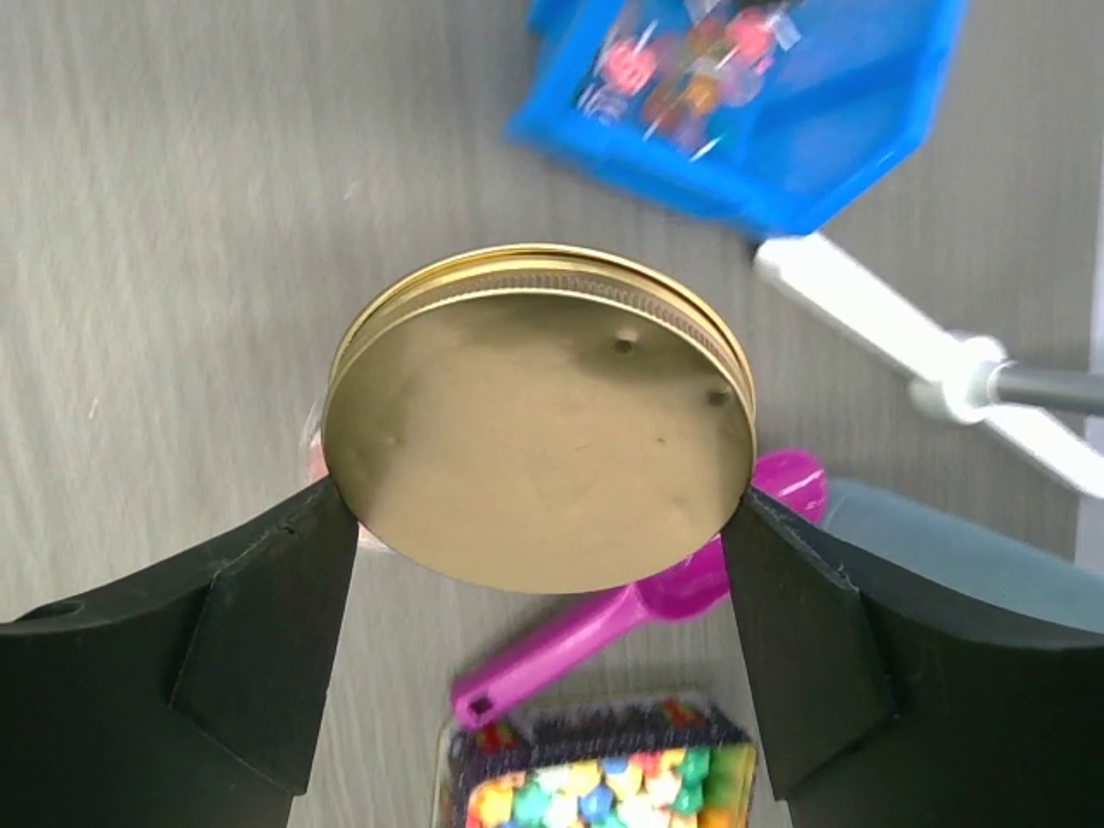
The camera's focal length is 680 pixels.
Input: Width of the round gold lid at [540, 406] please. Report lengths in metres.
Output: 0.077 m
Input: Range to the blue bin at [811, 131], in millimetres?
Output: 325 mm
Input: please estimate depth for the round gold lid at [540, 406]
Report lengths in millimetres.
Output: 118 mm
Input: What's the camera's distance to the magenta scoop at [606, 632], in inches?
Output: 13.6 in
